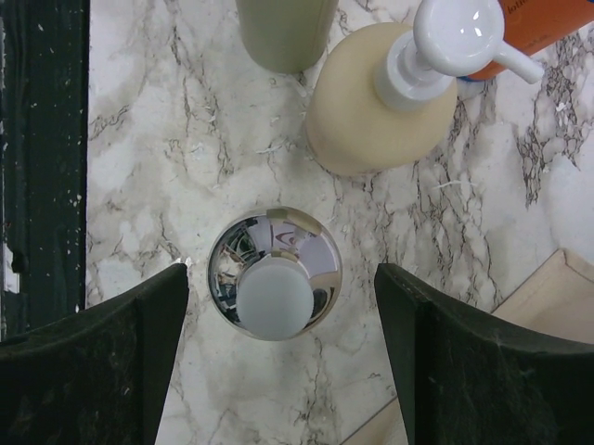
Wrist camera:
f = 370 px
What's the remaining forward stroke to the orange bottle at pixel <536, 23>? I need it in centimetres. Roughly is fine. Around 14 cm.
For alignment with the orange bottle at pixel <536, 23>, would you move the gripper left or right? Right.
